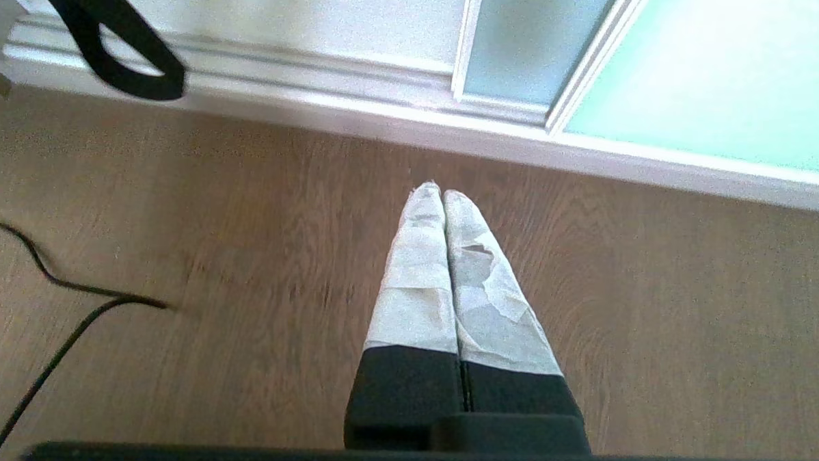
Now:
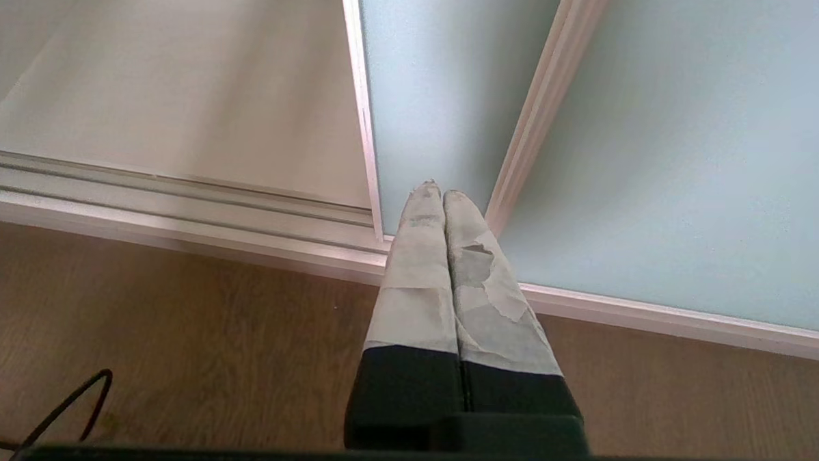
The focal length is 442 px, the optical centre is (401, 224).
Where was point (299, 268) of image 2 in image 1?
[364, 152]
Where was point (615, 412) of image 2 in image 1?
[658, 275]
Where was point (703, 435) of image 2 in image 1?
[736, 293]
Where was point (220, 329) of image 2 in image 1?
[296, 207]
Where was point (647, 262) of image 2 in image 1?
[705, 131]
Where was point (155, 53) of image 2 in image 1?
out of view
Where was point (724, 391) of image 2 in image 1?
[756, 257]
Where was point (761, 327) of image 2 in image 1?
[797, 200]
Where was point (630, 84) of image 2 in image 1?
out of view
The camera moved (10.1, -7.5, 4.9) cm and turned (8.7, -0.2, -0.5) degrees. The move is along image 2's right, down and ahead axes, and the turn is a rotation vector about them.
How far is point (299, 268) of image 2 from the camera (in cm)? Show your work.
Same point in image 1: (364, 152)
Lens distortion: small
Without the rotation = (364, 152) rotated by (-8.7, 0.2, 0.5) degrees = (366, 219)
Shift in x = 366 - 299 = 67 px
Pixels from centre = 366 - 401 = -35 px
Depth = (focal length × move right - pixels from centre × move ahead) / shift = (442 × 10.1 - (-35) × 4.9) / 67 = (4464.2 - (-171.5)) / 67 = 4635.7 / 67 = 69.2 cm
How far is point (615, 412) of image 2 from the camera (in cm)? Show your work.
Same point in image 1: (658, 275)
Lens distortion: small
Without the rotation = (658, 275) rotated by (-8.7, 0.2, 0.5) degrees = (667, 347)
Shift in y = 347 - 412 = -65 px
Pixels from centre = 347 - 224 = 123 px
Depth = (focal length × move down - pixels from centre × move ahead) / shift = (442 × (-7.5) - 123 × 4.9) / (-65) = (-3315 - 602.7) / (-65) = -3917.7 / (-65) = 60.3 cm
